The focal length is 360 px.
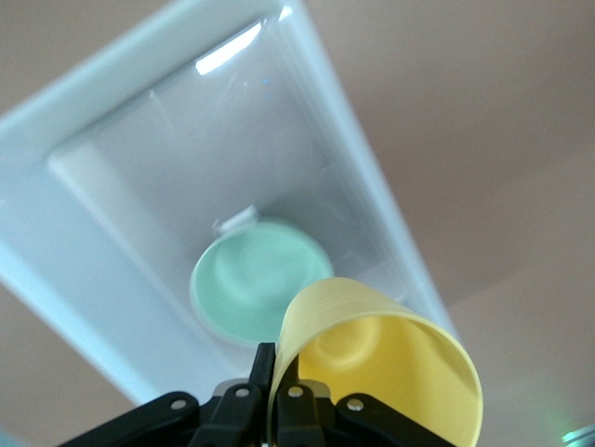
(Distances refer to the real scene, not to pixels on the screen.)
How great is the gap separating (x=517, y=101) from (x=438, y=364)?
26.0 cm

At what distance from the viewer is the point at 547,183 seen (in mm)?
340

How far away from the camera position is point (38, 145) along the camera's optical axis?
284 mm

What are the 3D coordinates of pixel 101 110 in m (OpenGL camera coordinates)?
(-0.157, 0.093, -0.283)

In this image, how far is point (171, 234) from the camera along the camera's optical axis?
33.1 centimetres

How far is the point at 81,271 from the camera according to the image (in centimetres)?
27.9

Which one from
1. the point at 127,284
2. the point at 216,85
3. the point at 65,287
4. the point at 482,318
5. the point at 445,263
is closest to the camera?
the point at 65,287

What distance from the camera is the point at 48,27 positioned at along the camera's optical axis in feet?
0.865

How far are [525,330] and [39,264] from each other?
479mm

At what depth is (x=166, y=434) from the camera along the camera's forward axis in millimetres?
101

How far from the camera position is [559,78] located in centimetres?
30.3

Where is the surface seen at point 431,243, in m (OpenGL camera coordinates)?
(0.131, -0.016, -0.357)

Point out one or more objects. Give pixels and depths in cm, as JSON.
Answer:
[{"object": "cup", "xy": [391, 372], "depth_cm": 18.1}, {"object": "bowl", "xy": [257, 290], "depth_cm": 36.1}]

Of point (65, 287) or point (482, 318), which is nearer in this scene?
point (65, 287)

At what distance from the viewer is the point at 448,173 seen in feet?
1.083

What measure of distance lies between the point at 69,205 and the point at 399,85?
29.5 cm

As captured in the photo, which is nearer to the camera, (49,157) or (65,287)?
(65,287)

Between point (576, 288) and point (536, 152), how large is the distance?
0.173 metres
